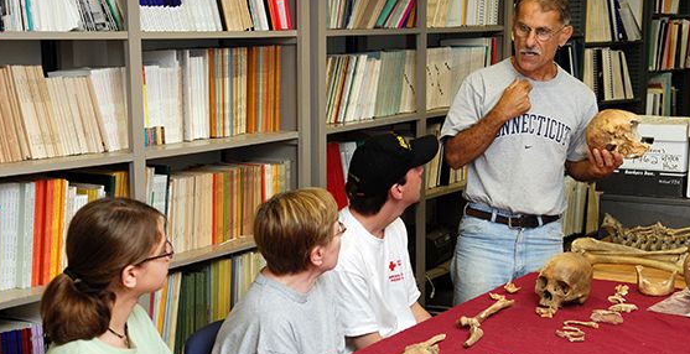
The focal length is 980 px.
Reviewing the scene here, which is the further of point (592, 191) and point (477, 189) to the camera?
point (592, 191)

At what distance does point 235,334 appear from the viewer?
7.41 feet

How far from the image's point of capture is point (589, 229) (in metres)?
5.65

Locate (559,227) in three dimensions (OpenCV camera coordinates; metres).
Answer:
(0.72, 0.17, 3.31)

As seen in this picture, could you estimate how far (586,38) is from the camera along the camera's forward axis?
551 centimetres

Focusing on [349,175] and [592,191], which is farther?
[592,191]

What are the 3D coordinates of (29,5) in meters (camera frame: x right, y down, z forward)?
(-0.87, -0.47, 2.71)

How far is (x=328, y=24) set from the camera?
12.4 ft

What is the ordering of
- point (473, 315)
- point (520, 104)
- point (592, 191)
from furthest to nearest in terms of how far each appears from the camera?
1. point (592, 191)
2. point (520, 104)
3. point (473, 315)

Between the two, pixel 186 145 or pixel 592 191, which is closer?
pixel 186 145

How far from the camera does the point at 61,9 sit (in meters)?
2.79

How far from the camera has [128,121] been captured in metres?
2.98

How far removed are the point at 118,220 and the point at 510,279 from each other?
62.6 inches

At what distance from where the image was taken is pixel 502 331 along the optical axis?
7.62ft

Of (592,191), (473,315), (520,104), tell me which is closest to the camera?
(473,315)

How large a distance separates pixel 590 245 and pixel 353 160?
83cm

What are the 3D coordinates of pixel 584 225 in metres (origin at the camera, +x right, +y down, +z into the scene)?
(1.38, 0.28, 5.67)

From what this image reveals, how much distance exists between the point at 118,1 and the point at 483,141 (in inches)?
47.8

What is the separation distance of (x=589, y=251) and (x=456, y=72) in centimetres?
173

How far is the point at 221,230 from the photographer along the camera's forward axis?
341 cm

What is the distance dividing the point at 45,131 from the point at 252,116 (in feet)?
2.97

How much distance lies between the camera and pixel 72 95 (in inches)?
113

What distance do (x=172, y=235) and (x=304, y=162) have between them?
0.63 meters
